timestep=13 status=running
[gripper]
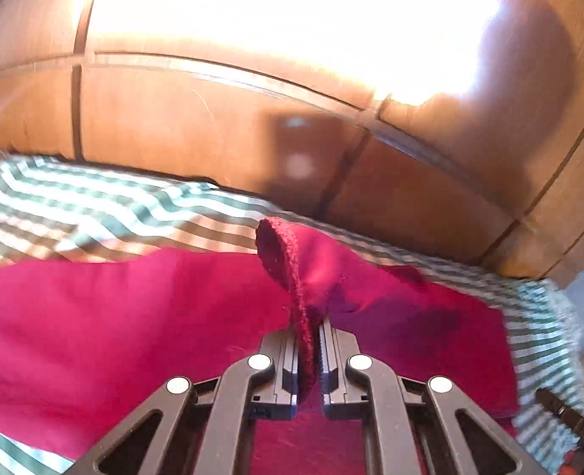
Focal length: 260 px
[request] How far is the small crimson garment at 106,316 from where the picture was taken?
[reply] 16 cm
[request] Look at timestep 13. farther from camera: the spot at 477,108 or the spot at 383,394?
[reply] The spot at 477,108
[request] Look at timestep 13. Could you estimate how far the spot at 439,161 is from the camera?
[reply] 33 cm
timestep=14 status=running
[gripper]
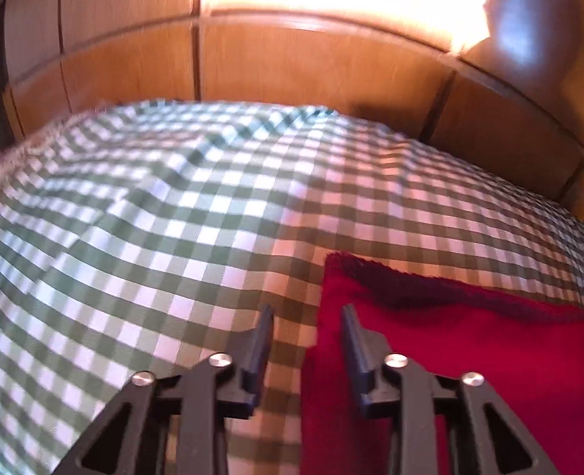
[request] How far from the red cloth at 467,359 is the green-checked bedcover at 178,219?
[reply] 22 cm
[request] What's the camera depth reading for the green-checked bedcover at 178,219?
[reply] 19 cm
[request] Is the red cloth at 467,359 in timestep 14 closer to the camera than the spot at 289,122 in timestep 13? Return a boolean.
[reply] True
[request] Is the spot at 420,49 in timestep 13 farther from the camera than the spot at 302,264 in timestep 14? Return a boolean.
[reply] True
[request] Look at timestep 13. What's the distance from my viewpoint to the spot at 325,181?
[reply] 37 cm
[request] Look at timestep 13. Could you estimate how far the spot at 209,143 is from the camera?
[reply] 33 cm
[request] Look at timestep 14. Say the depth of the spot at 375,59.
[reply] 30 cm
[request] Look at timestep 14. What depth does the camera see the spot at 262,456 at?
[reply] 10 cm
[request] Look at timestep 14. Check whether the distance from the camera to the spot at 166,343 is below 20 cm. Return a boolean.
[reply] True
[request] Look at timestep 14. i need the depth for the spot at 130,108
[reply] 32 cm
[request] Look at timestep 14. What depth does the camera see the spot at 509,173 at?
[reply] 36 cm
